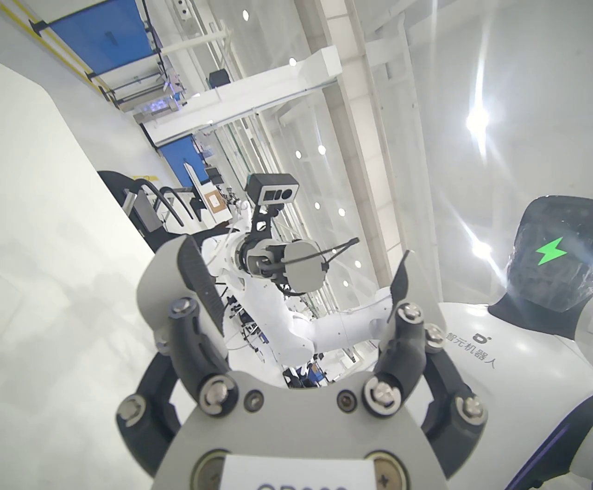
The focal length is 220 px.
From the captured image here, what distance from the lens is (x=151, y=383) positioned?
0.240 ft

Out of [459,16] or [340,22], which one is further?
[340,22]

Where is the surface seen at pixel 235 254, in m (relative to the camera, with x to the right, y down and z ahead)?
(-0.102, 0.014, 0.342)

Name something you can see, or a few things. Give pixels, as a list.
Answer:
- zip tie (354, 241)

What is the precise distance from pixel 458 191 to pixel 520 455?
14.761 feet

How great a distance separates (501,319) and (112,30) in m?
4.215

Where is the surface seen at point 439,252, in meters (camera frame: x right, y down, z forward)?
(2.917, 0.164, 4.614)

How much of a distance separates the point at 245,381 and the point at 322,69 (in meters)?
4.960

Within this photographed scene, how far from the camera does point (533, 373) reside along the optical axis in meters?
0.260

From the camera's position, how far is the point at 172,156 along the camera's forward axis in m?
4.662

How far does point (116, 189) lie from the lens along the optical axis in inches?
34.64

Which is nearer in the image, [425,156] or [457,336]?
[457,336]

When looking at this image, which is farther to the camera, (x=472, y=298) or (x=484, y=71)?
(x=472, y=298)

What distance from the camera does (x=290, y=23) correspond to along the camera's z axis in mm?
4037

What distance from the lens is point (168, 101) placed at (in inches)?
155.14

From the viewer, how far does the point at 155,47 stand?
299.5 centimetres

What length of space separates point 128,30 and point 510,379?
170.63 inches

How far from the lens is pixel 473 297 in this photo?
434.2cm
